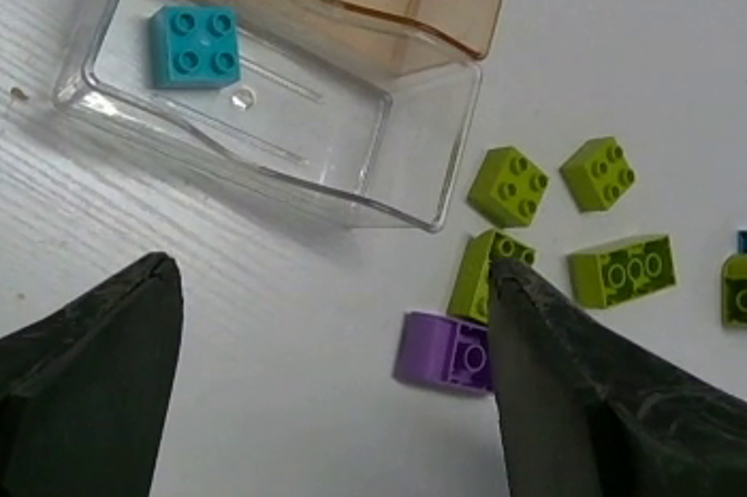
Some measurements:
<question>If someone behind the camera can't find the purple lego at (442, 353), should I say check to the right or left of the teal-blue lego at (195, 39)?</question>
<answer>right</answer>
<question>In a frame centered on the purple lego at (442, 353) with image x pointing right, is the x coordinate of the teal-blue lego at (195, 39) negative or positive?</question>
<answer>negative</answer>
